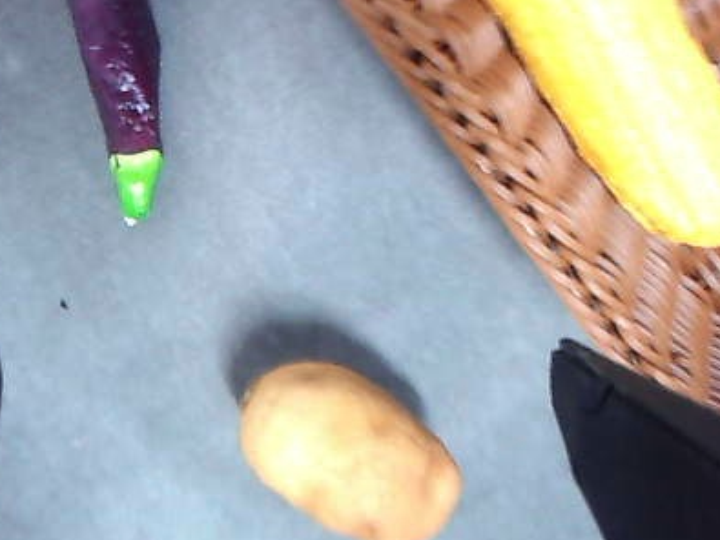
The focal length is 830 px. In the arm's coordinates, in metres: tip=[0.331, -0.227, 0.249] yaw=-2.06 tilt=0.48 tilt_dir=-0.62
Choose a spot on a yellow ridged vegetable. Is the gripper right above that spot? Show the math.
Yellow ridged vegetable: pixel (602, 30)
Going straight down, the gripper lands at: (245, 329)
Offset right in the picture ≈ 0.110 m
Offset up in the picture ≈ 0.096 m
Picture right, in the arm's axes = (cos(yaw), sin(yaw)) = (cos(-2.06), sin(-2.06)) = (-0.470, -0.883)
Picture up, in the arm's axes = (-sin(yaw), cos(yaw)) = (0.883, -0.470)
Move = offset right * picture right + offset up * picture up = 0.110 * (-0.470, -0.883) + 0.096 * (0.883, -0.470) = (0.033, -0.142) m
New position = tip + move = (0.331, -0.227) + (0.033, -0.142) = (0.364, -0.369) m
Distance to move = sqrt(0.033^2 + (-0.142)^2) = 0.146 m
Lined up (within 0.02 m)? 0.146 >= 0.02, so no
